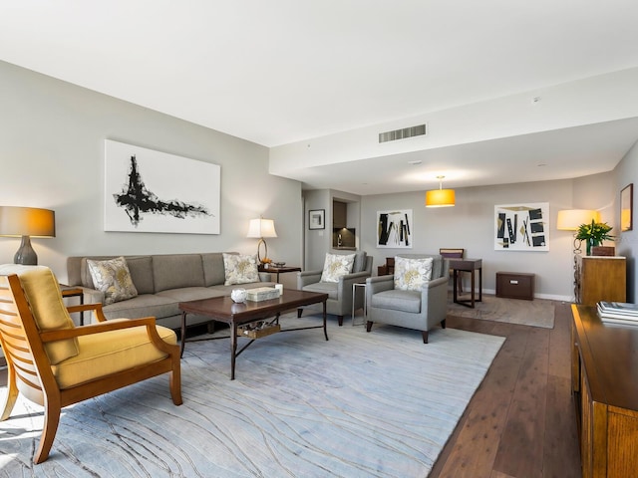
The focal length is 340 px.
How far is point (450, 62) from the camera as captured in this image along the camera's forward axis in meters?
3.01

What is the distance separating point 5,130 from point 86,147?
656mm

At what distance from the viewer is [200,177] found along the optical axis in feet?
15.5

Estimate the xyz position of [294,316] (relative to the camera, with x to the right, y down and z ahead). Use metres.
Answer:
(-0.34, 1.06, 4.73)

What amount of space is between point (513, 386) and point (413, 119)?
10.2ft

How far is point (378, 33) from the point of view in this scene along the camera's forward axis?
104 inches

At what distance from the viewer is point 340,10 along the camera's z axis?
2.37m

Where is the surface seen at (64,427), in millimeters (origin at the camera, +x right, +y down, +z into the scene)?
(-1444, 1071, 1954)

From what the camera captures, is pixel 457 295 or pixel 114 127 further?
pixel 457 295

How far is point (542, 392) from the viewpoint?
96.0 inches

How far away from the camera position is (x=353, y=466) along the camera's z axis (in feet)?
5.42

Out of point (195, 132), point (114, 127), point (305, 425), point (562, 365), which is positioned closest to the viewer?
point (305, 425)

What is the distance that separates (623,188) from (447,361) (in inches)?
141

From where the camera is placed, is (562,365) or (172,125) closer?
(562,365)

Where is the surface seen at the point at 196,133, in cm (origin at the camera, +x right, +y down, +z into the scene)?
(-167, -144, 472)

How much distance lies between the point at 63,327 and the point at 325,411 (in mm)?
1539

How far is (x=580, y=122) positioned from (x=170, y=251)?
186 inches

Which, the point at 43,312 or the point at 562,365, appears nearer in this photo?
the point at 43,312

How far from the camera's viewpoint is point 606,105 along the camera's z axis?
123 inches

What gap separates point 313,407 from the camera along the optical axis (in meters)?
2.21

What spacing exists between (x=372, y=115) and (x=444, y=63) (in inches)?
51.3

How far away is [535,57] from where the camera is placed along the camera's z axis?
289 cm

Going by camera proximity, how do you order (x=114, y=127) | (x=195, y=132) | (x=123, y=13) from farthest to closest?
(x=195, y=132) > (x=114, y=127) > (x=123, y=13)
